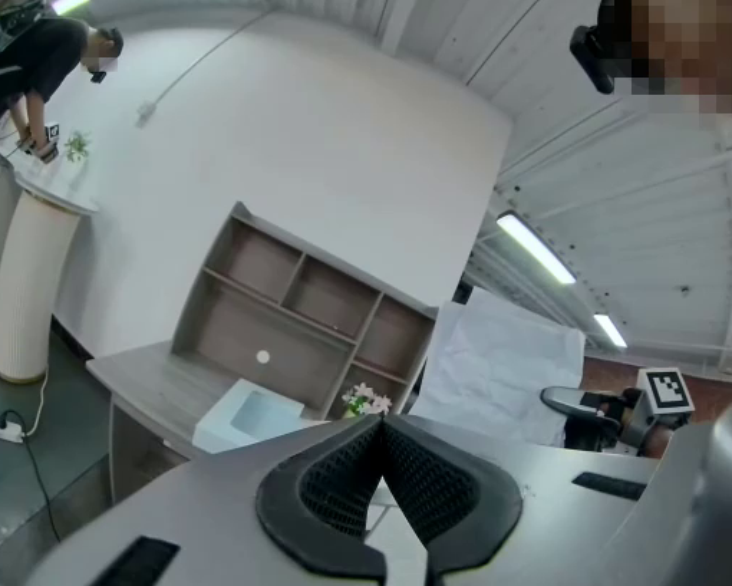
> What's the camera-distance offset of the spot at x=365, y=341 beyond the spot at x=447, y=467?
84.0 cm
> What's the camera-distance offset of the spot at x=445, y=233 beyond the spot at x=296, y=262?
13.9 cm
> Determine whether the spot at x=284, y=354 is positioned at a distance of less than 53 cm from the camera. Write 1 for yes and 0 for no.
0
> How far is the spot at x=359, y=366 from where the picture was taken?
88.1 cm
